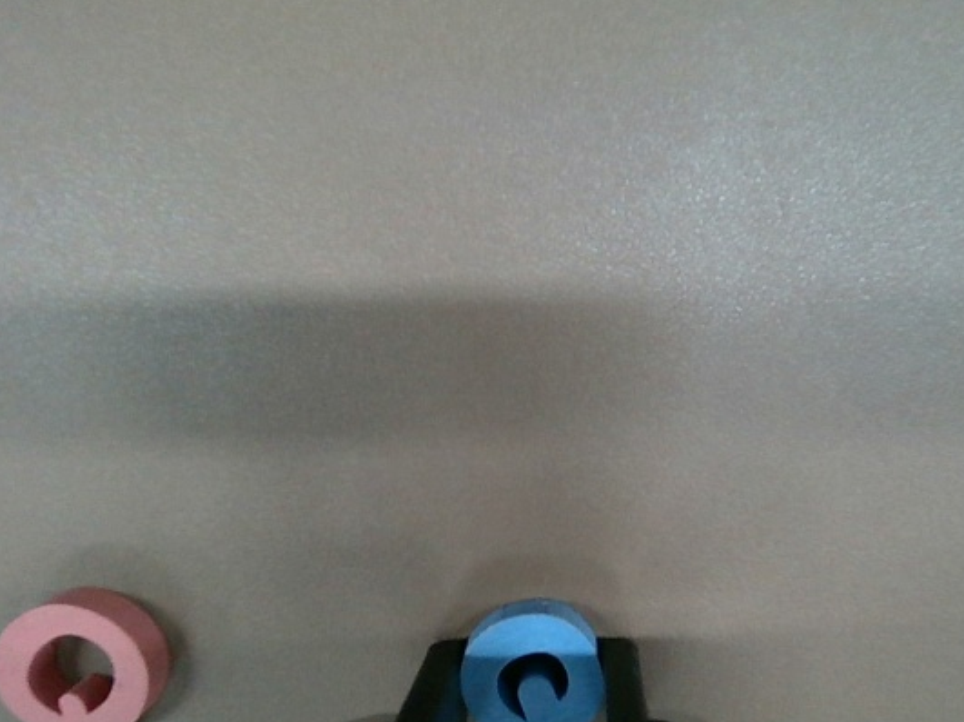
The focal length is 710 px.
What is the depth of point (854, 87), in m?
0.13
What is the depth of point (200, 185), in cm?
13.6
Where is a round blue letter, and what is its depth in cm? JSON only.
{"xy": [529, 681], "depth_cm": 14.8}
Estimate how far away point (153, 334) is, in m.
0.14
